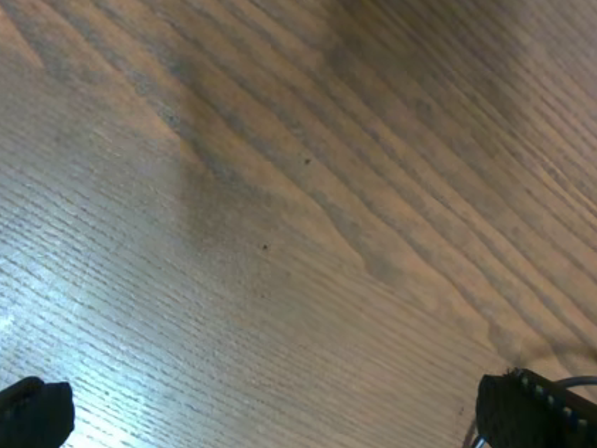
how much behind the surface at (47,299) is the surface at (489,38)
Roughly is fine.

3 cm behind.

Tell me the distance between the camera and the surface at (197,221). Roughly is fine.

It's 20 cm away.

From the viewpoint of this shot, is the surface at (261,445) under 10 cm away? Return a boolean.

false

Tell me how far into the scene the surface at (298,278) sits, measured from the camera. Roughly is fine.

Approximately 21 cm.

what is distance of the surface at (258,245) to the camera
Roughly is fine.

Roughly 21 cm.

